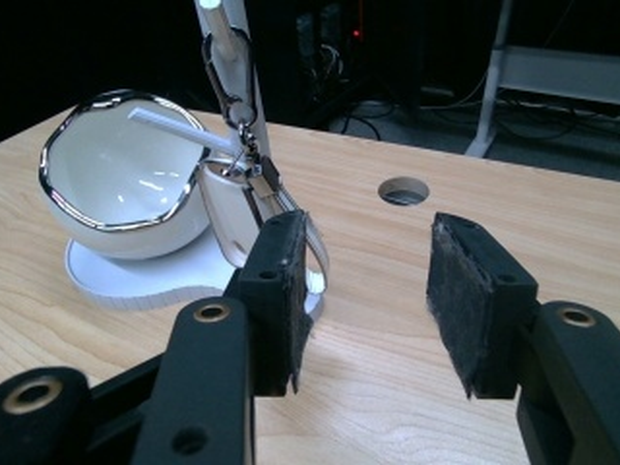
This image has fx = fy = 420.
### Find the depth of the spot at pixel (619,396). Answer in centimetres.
Depth: 5.1 cm.

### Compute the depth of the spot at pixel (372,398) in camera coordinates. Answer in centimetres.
25.5 cm.

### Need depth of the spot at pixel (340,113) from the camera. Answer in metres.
1.892 m.

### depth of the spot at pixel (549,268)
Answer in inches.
12.4 in or so.

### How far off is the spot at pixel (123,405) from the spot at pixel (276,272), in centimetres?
Straight line: 3.2 cm.

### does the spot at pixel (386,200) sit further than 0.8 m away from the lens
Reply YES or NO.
NO

